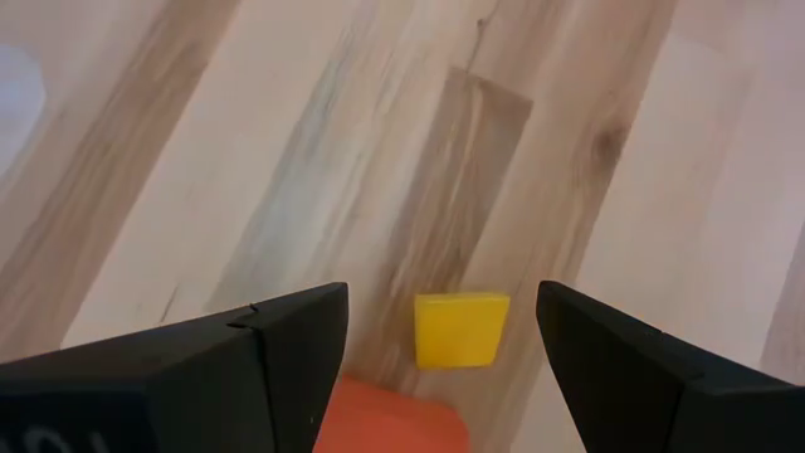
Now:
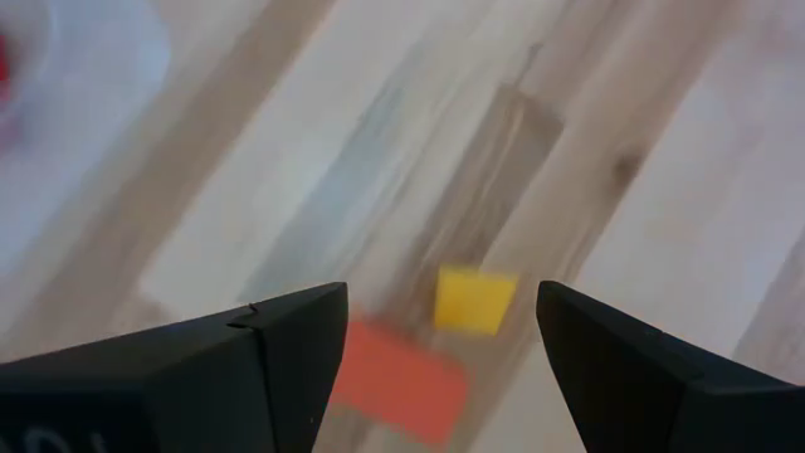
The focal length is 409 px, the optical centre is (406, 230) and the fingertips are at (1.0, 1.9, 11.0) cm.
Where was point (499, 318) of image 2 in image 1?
[494, 346]
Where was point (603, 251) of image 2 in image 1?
[600, 242]
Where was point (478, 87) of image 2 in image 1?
[426, 75]
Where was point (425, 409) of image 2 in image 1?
out of view
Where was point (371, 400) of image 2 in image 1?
out of view
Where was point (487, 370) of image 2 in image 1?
[489, 410]
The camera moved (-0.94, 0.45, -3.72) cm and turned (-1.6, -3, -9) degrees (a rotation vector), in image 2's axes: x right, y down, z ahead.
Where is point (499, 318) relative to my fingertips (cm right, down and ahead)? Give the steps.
In image 1: (494, 346)
Lens distortion: small
Without the rotation = (494, 346) rotated by (1.6, 3, 9) degrees = (497, 349)
Parallax in y = 349 − 318 = 31 px
Pixels from centre = 349 − 230 = 119 px
Depth = (focal length × move down − pixels from centre × move ahead) / parallax = (409 × 0.45 − 119 × (-3.72)) / 31 = (184.05 − (-442.68)) / 31 = 626.73 / 31 = 20.2 cm
Right of the camera = (x − centre x) × depth / focal length = (499 − 406) × 20.2 / 409 = 4.6 cm
Down from the camera = (y − centre y) × depth / focal length = (318 − 230) × 20.2 / 409 = 4.3 cm
Offset = (right, down, depth) − fingertips = (4.6, 4.3, 20.2) − (1.0, 1.9, 11.0) = (3.6, 2.4, 9.2) cm
If I closed now, would that point be between the fingertips? no
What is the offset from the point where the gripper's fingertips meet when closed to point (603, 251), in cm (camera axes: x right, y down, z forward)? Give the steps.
In image 1: (600, 242)
Lens distortion: small
Without the rotation = (600, 242) rotated by (1.6, 3, 9) degrees = (623, 263)
Parallax in x = 623 − 603 = 20 px
Pixels from centre = 623 − 406 = 217 px
Depth = (focal length × move right − pixels from centre × move ahead) / parallax = (409 × (-0.94) − 217 × (-3.72)) / 20 = (-384.46 − (-807.24)) / 20 = 422.78 / 20 = 21.1 cm
Right of the camera = (x − centre x) × depth / focal length = (603 − 406) × 21.1 / 409 = 10.2 cm
Down from the camera = (y − centre y) × depth / focal length = (251 − 230) × 21.1 / 409 = 1.1 cm
Offset = (right, down, depth) − fingertips = (10.2, 1.1, 21.1) − (1.0, 1.9, 11.0) = (9.2, -0.8, 10.1) cm
If I closed now, would that point be between the fingertips? no
